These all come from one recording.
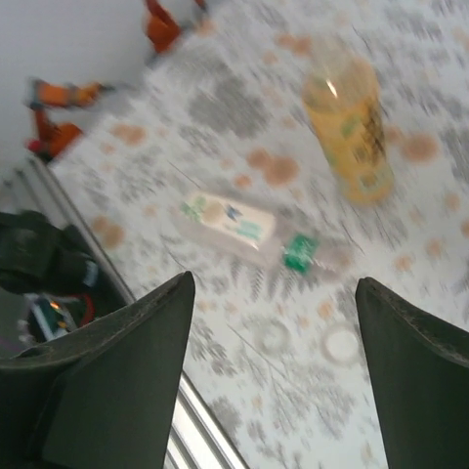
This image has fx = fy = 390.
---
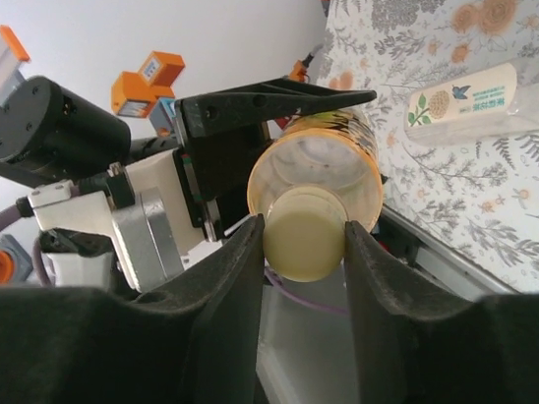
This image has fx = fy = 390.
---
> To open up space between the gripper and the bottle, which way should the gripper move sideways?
left
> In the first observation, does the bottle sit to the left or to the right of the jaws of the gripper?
right
